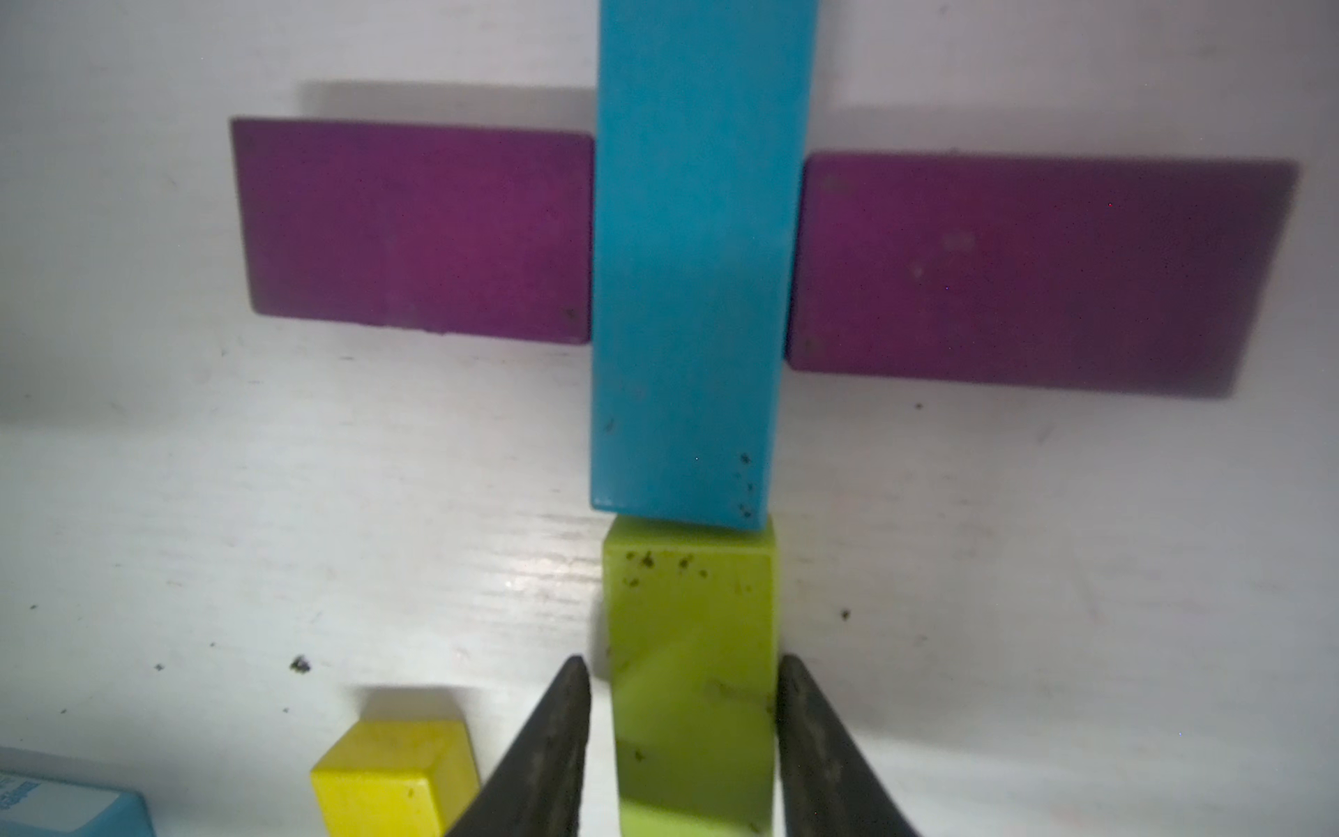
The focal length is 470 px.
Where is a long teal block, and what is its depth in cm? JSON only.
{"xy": [704, 65], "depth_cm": 6.0}
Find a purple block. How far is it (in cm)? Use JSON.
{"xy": [425, 228], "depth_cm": 7.0}
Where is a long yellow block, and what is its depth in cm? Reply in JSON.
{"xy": [690, 579], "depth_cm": 7.5}
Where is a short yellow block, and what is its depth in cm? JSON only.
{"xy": [397, 777], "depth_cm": 9.6}
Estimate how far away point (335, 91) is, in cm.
7.8
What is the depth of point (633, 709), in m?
0.081
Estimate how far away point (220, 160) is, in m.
0.083
